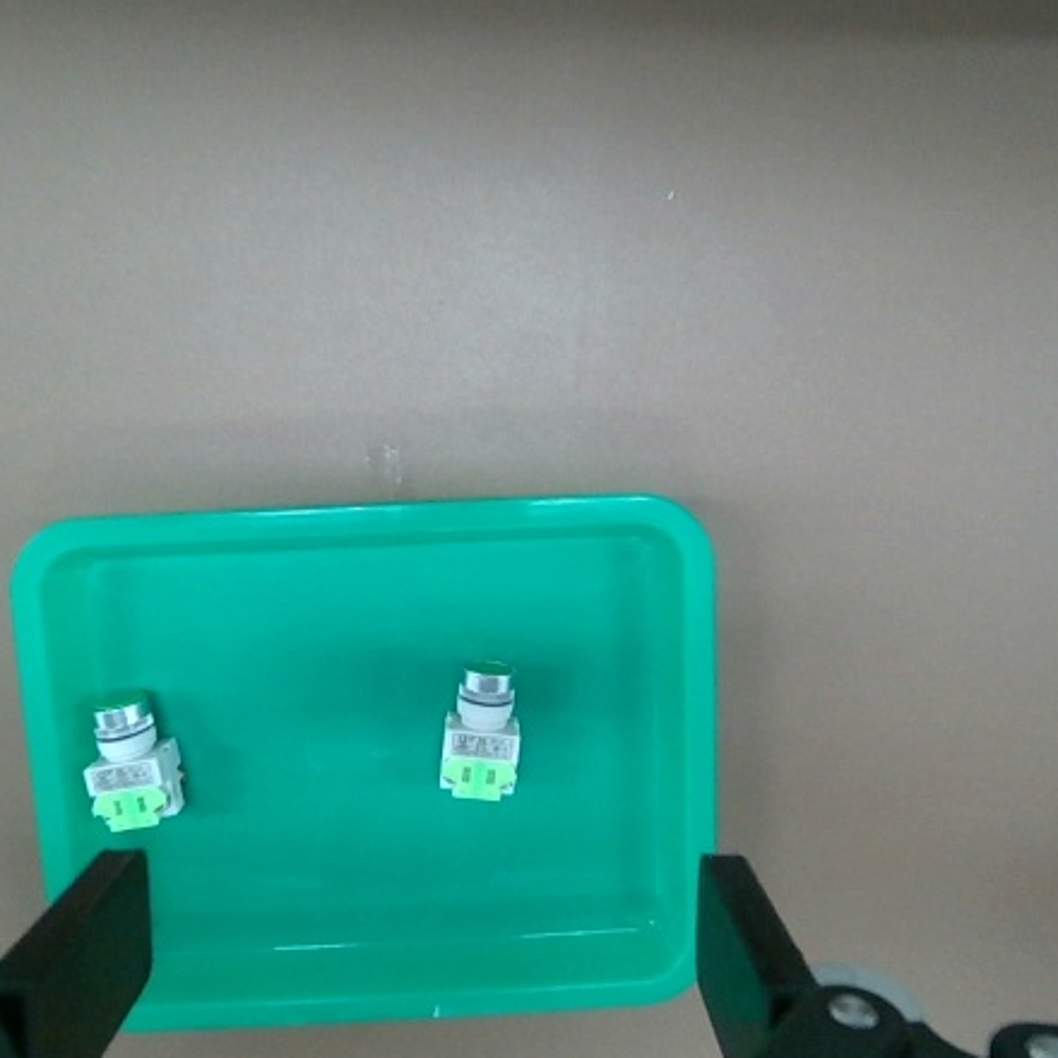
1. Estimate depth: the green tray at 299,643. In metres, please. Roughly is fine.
0.47 metres.
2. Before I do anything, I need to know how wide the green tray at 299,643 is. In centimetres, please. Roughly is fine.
33 centimetres.
